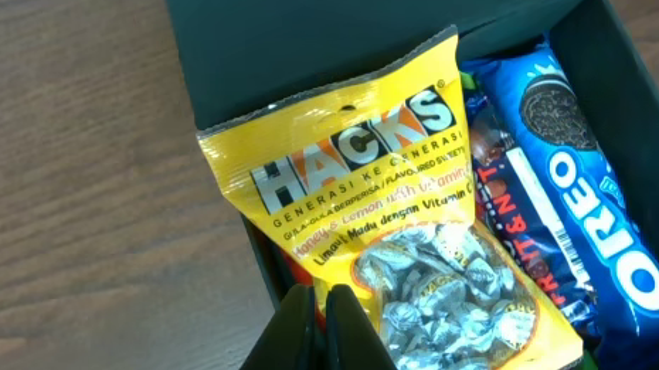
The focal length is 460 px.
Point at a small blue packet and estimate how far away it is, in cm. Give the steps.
Pixel: (641, 325)
Opposite edges: (496, 60), (653, 360)
Apparent span = √((653 − 496)² + (360 − 60)²) = 339 px
Actual span ≈ 16.6 cm
Depth = focal length × actual span ÷ apparent span = 460 × 16.6 ÷ 339 = 22.5 cm
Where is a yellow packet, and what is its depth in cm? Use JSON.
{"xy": [340, 166], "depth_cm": 18.9}
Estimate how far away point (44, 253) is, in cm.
26.5
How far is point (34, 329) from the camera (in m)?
0.26
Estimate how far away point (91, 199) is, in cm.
27.2
